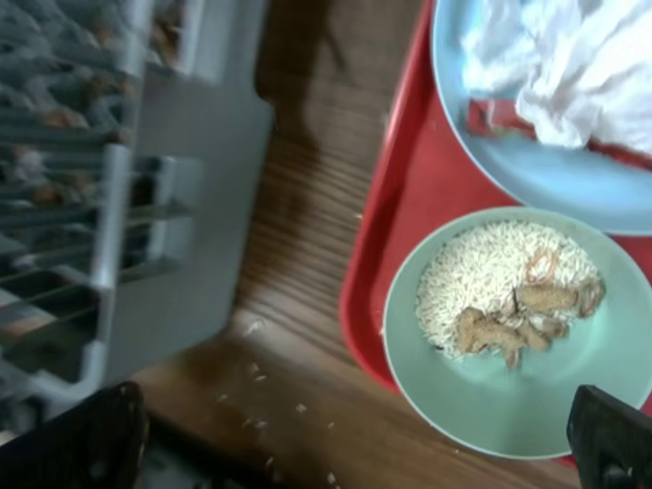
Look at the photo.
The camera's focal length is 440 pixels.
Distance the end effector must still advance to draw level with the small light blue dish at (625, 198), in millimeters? Roughly 133 millimeters.
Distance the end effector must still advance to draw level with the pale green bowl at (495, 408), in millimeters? Roughly 110 millimeters.
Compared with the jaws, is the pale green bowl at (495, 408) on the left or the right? It's right for the pale green bowl at (495, 408).
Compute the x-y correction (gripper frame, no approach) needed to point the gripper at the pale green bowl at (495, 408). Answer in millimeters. Go 75 millimeters to the right and 111 millimeters down.
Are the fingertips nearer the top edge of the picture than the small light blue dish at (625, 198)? No.
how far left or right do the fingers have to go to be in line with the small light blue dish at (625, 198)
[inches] Maybe 5.1 inches to the right.
